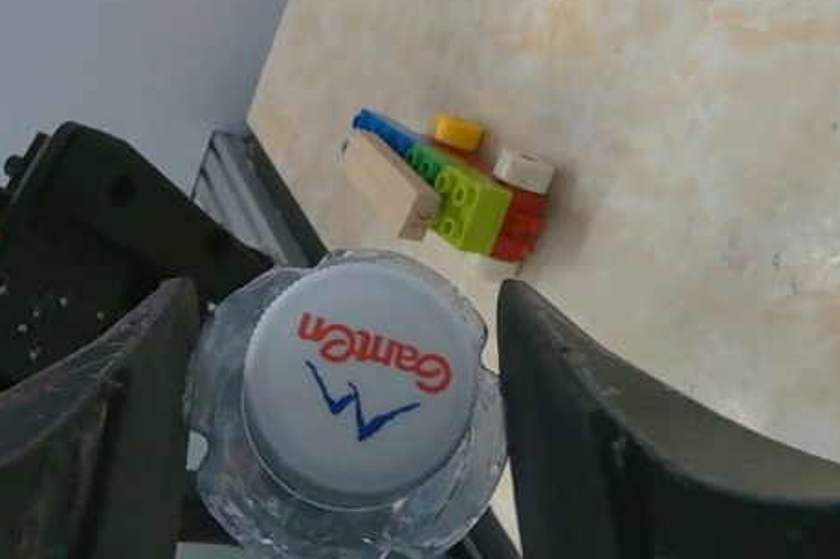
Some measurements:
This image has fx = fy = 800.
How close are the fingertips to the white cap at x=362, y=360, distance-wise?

3.6 cm

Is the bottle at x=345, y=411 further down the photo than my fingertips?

yes

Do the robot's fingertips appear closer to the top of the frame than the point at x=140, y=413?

yes

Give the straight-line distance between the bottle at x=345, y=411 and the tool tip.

3.9 cm

